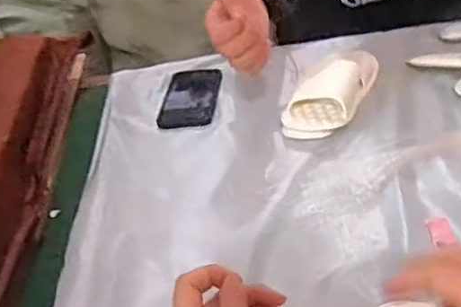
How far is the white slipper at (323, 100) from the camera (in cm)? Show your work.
Edge pixels: (358, 50), (300, 140)
Physical size parallel to the image plane ≈ 15.0 cm
Size in pixels = √((358 − 300)² + (140 − 50)²) = 107 px
Focal length ≈ 610 px
Depth = focal length × physical size / size in pixels = 610 × 15.0 / 107 = 85.5 cm
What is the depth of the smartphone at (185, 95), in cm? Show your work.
Edge pixels: (158, 128), (221, 71)
Physical size parallel to the image plane ≈ 12.8 cm
Size in pixels = √((221 − 158)² + (128 − 71)²) = 85 px
Depth = focal length × physical size / size in pixels = 610 × 12.8 / 85 = 91.9 cm
